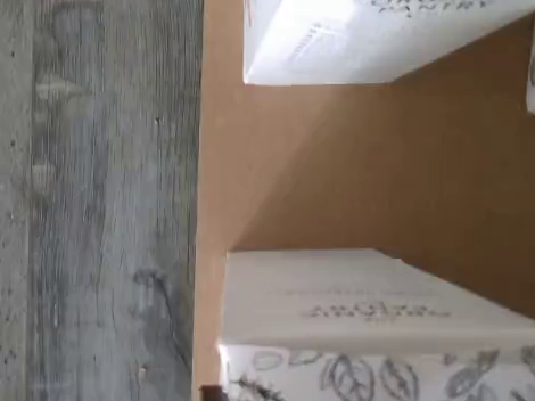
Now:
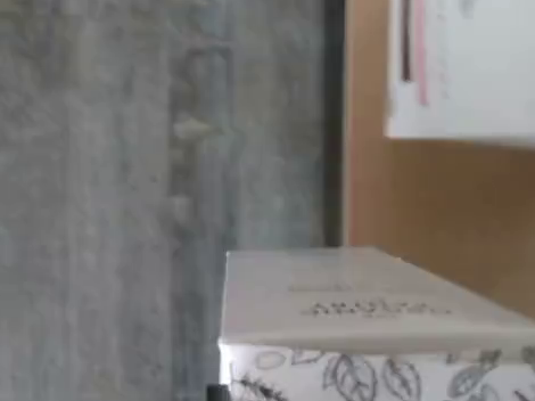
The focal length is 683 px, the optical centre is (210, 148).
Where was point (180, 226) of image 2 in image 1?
[41, 196]
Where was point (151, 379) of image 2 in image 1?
[4, 370]
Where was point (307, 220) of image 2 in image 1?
[184, 191]
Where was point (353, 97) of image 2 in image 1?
[207, 35]
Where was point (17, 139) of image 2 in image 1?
out of view
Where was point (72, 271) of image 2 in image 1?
out of view
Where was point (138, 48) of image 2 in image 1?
out of view
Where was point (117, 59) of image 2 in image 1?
out of view
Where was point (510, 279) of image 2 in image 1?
[382, 239]
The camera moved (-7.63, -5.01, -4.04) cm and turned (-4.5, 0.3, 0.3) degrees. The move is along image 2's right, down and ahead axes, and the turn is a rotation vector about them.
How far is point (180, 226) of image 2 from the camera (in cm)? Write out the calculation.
In image 1: (41, 196)
Lens distortion: small
Corrected for the turn = (41, 196) rotated by (4.5, -0.3, -0.3) degrees = (38, 143)
Shift in x = 38 - 180 = -142 px
Pixels from centre = 38 - 210 = -172 px
Depth = (focal length * move right - pixels from centre * move ahead) / shift = (683 * (-7.63) - (-172) * (-4.04)) / (-142) = (-5211.29 - 694.88) / (-142) = -5906.17 / (-142) = 41.6 cm
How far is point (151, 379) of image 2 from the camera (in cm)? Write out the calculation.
In image 1: (4, 370)
Lens distortion: small
Corrected for the turn = (4, 370) rotated by (4.5, -0.3, -0.3) degrees = (6, 313)
Shift in x = 6 - 151 = -145 px
Pixels from centre = 6 - 210 = -204 px
Depth = (focal length * move right - pixels from centre * move ahead) / shift = (683 * (-7.63) - (-204) * (-4.04)) / (-145) = (-5211.29 - 824.16) / (-145) = -6035.45 / (-145) = 41.6 cm
